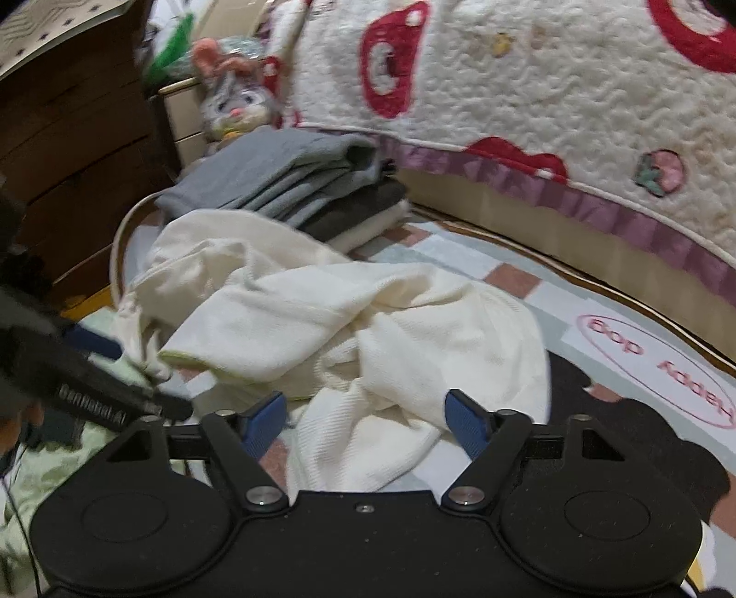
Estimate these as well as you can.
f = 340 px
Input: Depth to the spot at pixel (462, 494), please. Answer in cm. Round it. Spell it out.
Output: Six centimetres
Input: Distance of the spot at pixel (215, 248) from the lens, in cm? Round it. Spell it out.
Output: Thirty-one centimetres
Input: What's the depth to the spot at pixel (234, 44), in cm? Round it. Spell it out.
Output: Seventy-one centimetres
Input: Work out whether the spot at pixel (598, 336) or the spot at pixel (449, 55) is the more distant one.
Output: The spot at pixel (449, 55)
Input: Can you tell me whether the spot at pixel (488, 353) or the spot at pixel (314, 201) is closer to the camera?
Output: The spot at pixel (488, 353)
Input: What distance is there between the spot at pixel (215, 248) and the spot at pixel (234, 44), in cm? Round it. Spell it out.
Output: Eighty-six centimetres
